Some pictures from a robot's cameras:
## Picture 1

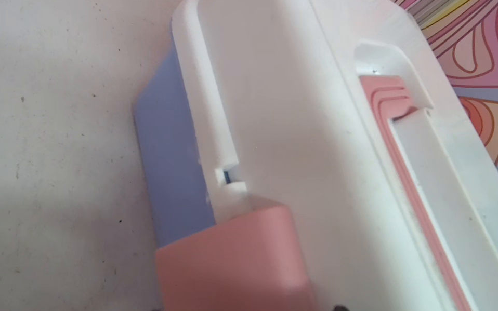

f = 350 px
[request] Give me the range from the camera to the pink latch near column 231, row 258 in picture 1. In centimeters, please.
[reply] 10.2
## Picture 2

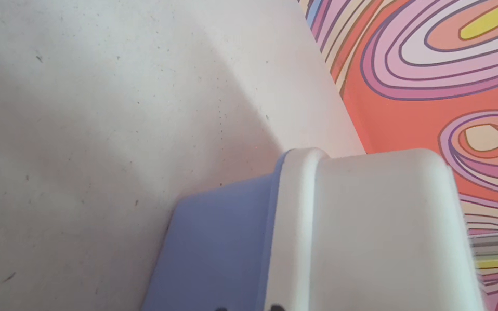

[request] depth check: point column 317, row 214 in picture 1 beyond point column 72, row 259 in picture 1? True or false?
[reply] false
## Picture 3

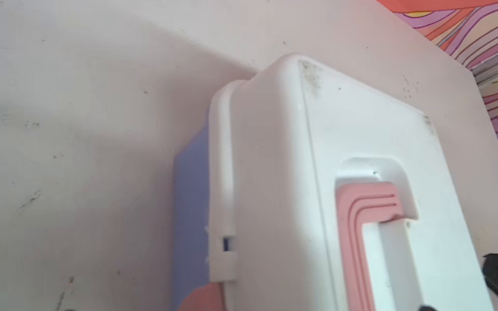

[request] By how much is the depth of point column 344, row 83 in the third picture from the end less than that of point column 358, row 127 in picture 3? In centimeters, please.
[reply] 6.9
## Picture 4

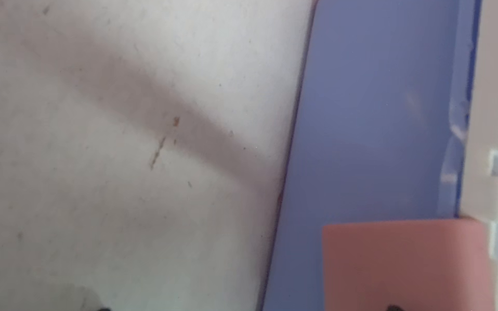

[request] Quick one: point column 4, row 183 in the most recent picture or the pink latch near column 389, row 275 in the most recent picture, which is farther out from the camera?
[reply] pink latch near column 389, row 275 in the most recent picture
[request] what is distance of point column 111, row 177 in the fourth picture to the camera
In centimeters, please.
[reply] 9.7
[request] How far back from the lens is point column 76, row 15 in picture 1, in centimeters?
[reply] 21.0
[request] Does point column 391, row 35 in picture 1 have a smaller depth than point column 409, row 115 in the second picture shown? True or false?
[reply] true
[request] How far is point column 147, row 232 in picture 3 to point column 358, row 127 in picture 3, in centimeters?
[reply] 14.5
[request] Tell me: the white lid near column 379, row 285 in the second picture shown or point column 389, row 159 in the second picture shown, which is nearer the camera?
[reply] white lid near column 379, row 285 in the second picture shown
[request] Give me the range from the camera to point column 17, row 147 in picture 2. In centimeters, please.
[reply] 12.5
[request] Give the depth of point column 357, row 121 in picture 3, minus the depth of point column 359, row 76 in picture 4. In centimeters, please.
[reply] 4.0
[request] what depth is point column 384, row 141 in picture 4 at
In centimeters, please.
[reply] 12.3
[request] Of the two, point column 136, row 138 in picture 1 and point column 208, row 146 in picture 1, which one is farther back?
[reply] point column 136, row 138 in picture 1
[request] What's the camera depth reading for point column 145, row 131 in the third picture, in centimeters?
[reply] 25.4
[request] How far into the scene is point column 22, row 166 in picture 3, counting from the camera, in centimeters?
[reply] 20.0
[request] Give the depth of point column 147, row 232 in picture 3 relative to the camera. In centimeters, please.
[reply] 22.9
